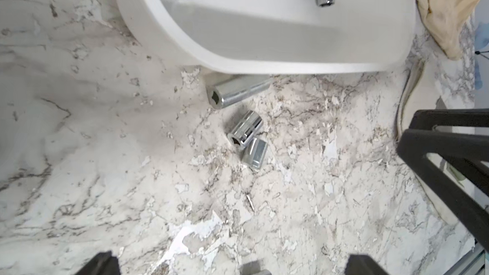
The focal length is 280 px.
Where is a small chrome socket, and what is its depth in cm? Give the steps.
Location: (248, 128)
Endpoints: (233, 143), (259, 115)
Span in the image = √((259 - 233)² + (143 - 115)²) = 38 px
True span ≈ 2.7 cm
Depth = focal length × true span / span in the image = 280 × 2.7 / 38 = 19.9 cm
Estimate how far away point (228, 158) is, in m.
0.21
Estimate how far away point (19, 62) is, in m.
0.14
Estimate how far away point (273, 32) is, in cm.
23.2
